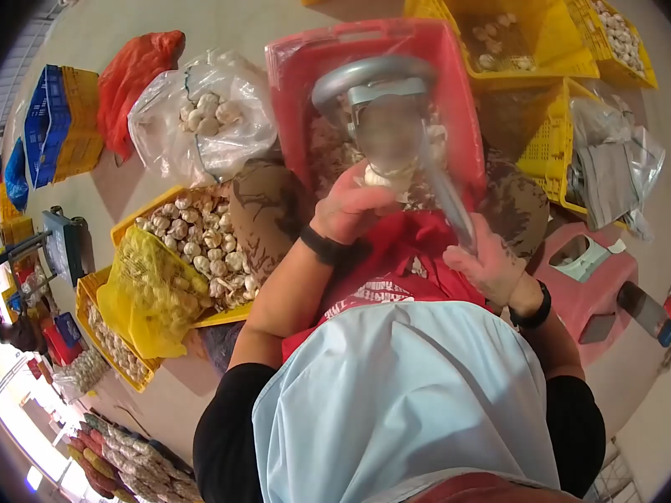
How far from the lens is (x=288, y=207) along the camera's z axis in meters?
0.351

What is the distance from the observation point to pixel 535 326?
263 millimetres

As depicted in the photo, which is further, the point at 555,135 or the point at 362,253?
the point at 555,135

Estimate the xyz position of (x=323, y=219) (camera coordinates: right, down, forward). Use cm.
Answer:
(-1.4, -3.7, 30.0)

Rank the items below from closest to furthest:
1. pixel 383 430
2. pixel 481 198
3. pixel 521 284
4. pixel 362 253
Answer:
pixel 383 430 < pixel 521 284 < pixel 362 253 < pixel 481 198

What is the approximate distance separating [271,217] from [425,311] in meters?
0.226

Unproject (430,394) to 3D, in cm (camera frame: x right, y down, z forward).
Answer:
(6.7, 10.4, 15.7)

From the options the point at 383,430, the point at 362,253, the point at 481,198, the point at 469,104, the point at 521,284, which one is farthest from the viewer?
the point at 481,198

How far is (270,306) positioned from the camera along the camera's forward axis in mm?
318

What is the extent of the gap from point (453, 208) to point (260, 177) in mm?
245

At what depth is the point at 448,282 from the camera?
446 mm

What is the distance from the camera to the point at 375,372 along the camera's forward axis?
0.177 metres

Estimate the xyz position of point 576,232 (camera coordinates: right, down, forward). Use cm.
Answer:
(70.1, -5.4, 50.1)

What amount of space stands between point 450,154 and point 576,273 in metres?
0.463

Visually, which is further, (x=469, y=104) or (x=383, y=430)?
(x=469, y=104)

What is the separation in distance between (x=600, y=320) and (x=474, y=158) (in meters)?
0.520

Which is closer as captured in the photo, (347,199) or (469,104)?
(347,199)

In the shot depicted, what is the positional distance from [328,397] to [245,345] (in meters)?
0.193

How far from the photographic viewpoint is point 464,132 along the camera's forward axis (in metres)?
0.463

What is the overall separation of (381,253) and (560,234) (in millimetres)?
581

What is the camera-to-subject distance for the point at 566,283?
468 millimetres

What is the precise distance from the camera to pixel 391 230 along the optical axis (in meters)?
0.479

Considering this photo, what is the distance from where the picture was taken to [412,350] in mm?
196
